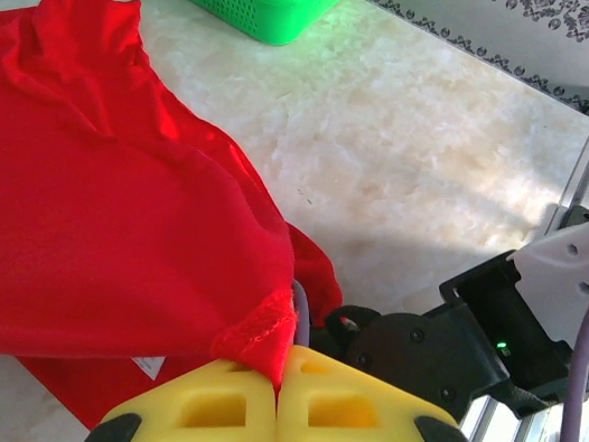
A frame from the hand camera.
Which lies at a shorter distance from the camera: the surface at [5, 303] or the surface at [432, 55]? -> surface at [5, 303]
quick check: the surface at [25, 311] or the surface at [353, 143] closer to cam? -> surface at [25, 311]
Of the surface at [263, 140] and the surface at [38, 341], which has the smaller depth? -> surface at [38, 341]
